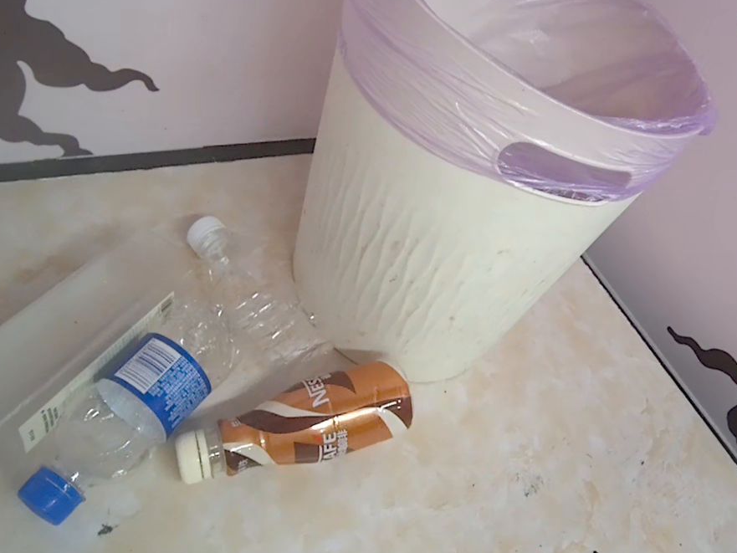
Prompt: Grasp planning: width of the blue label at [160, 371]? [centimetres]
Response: 5.4 cm.

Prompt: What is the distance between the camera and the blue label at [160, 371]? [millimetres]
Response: 371 mm.

